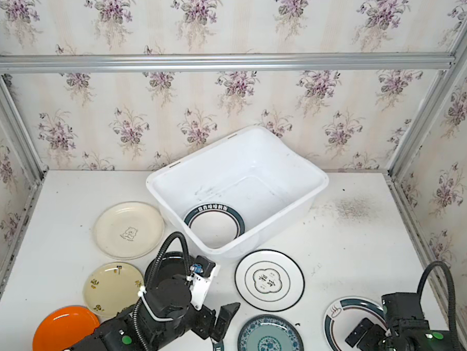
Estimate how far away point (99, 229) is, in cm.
107.8
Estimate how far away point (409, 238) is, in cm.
109.7
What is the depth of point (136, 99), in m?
1.13
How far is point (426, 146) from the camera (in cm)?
116.2
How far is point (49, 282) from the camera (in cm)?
96.6
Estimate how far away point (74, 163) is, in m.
1.24
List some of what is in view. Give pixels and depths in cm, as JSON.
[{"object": "aluminium frame post", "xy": [40, 169], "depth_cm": 124.1}, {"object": "blue floral small plate", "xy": [270, 348], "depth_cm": 86.4}]
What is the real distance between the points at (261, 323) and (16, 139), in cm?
87.9
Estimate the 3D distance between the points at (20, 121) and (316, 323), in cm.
99.0
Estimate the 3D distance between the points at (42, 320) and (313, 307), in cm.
66.0
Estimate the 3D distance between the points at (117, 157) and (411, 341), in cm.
96.5
